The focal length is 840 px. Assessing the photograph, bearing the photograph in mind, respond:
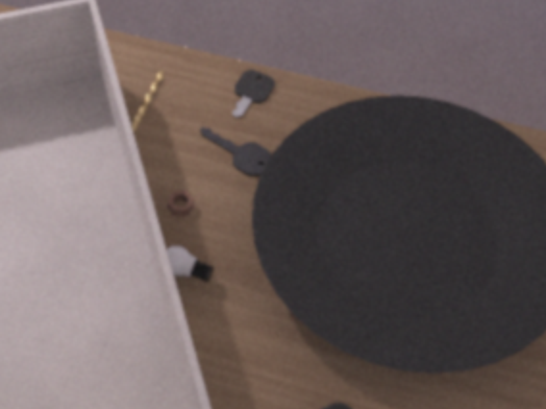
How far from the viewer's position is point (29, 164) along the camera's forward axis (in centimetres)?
58.3

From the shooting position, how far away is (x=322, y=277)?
54.4cm

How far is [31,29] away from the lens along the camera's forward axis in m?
0.57

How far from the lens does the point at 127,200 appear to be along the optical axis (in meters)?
0.57

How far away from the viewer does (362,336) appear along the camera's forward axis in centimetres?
51.3

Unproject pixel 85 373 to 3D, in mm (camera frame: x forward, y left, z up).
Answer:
(502, 114, -103)

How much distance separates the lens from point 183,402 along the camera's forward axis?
0.50 meters

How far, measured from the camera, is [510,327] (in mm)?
522

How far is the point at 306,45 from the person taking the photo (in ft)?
3.57

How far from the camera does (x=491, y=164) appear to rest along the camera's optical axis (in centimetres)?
59.3
